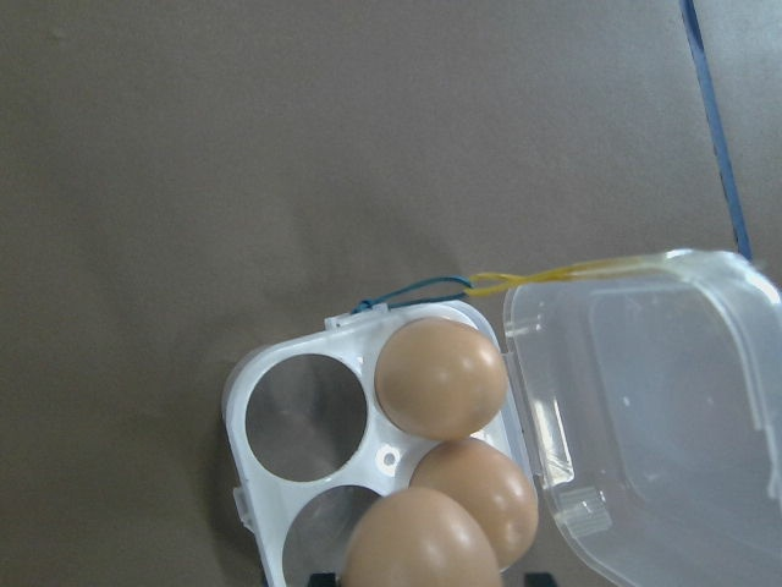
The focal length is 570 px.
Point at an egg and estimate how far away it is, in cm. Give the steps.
Location: (471, 471)
Endpoints: (434, 449), (533, 538)
Size in pixels = √((533 − 434)² + (538 − 449)²) = 133 px
Actual size ≈ 4.4 cm
Distance = focal length × actual size ÷ size in pixels = 570 × 4.4 ÷ 133 = 18.9 cm
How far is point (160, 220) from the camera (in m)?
0.210
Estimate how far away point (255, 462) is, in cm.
18.7
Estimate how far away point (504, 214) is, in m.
0.269
